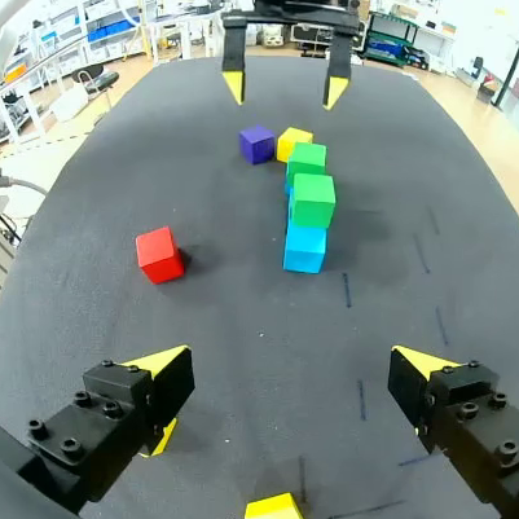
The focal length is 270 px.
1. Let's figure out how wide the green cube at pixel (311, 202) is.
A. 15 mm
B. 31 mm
B. 31 mm
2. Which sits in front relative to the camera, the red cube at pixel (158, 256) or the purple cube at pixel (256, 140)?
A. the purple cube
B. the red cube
B. the red cube
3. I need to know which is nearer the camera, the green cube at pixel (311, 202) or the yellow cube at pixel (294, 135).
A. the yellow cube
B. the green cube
B. the green cube
